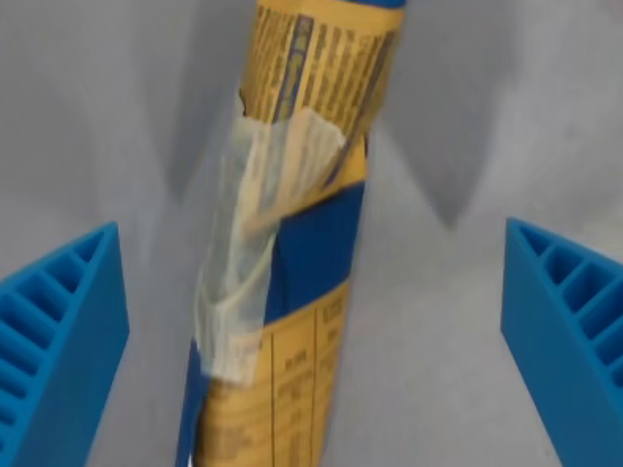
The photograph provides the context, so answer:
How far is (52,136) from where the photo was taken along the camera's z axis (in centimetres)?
21.4

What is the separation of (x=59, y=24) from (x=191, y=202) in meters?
0.048

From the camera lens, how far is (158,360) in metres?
0.235

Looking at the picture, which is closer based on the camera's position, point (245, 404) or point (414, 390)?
point (245, 404)

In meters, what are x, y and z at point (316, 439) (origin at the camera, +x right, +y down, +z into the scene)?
(0.001, 0.048, 0.222)

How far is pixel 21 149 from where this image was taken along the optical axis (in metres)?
0.215

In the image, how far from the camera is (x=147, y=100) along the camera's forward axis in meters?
0.212

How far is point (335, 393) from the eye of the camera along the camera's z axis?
9.40 inches

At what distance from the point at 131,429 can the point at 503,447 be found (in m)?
0.095

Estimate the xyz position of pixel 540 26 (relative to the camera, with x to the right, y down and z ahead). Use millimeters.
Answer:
(49, -45, 207)

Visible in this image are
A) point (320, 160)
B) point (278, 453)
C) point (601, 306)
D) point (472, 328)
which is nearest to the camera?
point (601, 306)

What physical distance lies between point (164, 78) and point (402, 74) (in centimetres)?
5.2

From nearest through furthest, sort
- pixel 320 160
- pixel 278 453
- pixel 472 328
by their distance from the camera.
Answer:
pixel 320 160 → pixel 278 453 → pixel 472 328

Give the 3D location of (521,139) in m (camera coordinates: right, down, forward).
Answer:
(0.047, -0.021, 0.216)

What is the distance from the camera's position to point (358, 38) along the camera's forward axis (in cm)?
17.1

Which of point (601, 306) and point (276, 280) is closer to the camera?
point (601, 306)

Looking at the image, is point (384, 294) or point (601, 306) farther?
point (384, 294)

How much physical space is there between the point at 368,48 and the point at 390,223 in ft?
0.194

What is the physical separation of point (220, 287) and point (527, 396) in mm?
92

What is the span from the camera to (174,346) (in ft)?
0.765

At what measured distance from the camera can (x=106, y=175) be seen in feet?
0.714

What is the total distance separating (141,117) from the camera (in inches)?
8.38

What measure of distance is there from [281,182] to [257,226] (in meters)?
0.010
